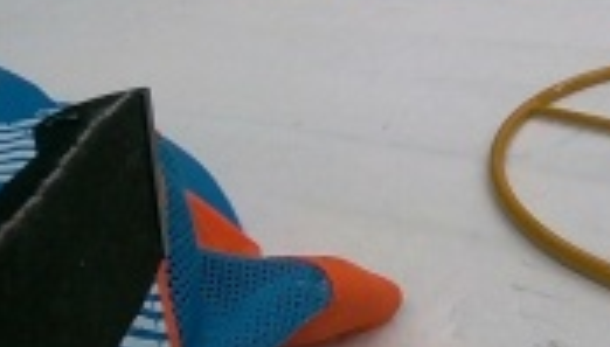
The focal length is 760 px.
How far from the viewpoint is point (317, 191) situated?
271 millimetres

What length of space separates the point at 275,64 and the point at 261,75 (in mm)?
13

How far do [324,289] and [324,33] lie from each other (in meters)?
0.258

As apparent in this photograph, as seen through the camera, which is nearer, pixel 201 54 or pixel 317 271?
pixel 317 271

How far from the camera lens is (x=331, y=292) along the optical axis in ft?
0.598

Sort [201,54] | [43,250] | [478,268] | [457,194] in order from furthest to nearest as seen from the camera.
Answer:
[201,54] > [457,194] > [478,268] > [43,250]

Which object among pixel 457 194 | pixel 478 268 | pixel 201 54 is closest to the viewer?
pixel 478 268

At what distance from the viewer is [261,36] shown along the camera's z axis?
16.90 inches

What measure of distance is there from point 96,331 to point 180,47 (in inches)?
14.23

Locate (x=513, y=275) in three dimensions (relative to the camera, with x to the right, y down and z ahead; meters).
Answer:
(0.059, 0.028, 0.212)

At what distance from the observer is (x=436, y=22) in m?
0.402

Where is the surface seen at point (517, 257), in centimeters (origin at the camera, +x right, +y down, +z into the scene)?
(6.2, 2.4, 21.8)

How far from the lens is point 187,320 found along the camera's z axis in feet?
0.516

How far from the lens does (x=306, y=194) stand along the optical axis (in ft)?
0.888

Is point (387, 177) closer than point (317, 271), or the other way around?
point (317, 271)

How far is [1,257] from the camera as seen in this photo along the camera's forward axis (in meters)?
0.069

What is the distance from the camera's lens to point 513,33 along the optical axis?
370mm

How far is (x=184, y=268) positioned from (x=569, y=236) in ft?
0.399

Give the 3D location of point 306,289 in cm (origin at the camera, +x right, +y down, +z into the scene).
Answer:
(0.1, 2.5, 17.5)

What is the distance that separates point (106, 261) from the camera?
90mm

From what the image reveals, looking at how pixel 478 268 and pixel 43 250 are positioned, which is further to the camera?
pixel 478 268

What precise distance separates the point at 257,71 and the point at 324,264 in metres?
0.210

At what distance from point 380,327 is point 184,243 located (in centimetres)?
7.0
